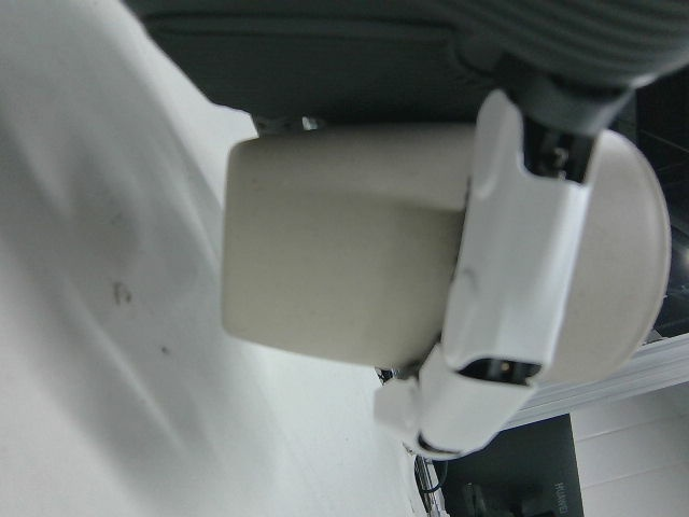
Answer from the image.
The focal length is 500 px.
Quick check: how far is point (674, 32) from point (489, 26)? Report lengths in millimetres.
20
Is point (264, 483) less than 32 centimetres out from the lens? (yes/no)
Yes.
